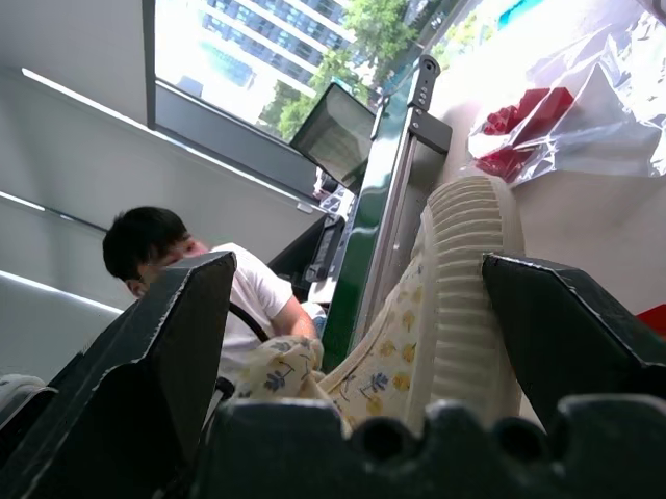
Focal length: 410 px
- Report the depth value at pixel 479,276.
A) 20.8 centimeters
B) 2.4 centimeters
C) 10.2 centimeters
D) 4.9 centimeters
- C)
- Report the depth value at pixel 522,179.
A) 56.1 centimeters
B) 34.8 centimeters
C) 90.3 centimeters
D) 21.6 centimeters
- B)
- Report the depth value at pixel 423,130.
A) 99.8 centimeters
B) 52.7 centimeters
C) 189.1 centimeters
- B)
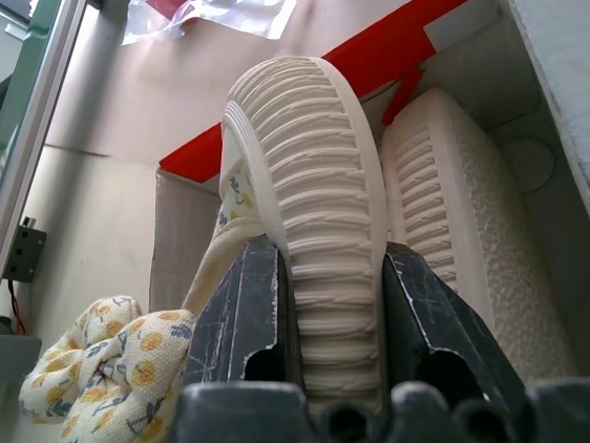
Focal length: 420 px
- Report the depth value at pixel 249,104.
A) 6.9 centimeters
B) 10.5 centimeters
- B)
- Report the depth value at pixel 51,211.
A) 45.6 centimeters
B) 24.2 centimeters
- A)
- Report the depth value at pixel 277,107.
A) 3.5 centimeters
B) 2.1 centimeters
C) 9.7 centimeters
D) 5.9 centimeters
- C)
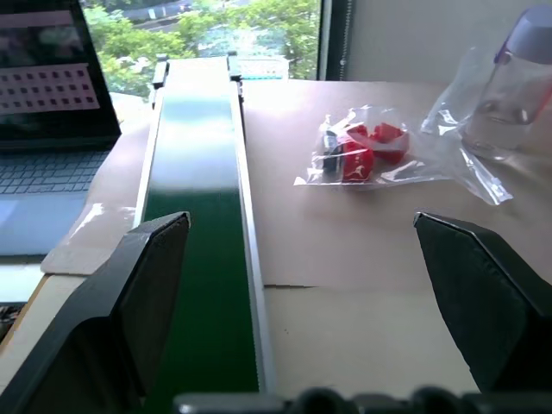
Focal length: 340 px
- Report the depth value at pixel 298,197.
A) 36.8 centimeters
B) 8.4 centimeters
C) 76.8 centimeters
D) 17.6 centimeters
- A)
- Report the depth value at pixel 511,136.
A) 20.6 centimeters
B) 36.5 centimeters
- B)
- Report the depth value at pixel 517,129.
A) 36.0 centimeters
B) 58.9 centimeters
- A)
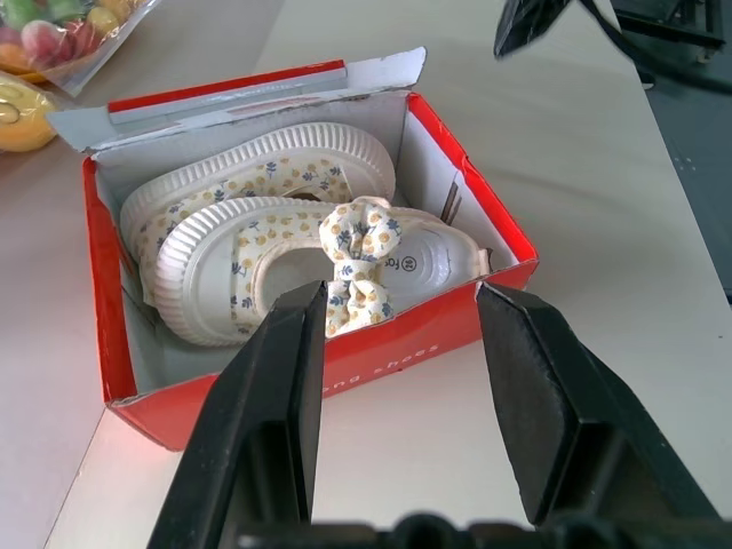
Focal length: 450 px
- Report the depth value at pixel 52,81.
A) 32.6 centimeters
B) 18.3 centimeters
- A)
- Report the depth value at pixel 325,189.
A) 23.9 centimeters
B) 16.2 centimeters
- A)
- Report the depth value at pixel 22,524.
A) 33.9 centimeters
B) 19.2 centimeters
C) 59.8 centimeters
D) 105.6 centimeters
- B)
